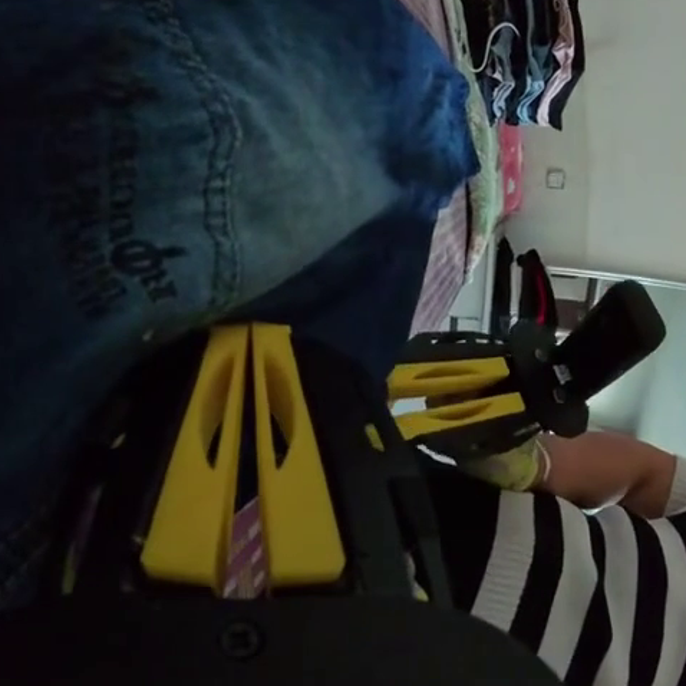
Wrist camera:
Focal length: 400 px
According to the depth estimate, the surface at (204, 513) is 0.07 m from the camera.
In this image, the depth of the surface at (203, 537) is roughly 0.06 m.
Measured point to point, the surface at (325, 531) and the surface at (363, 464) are 0.02 m apart.
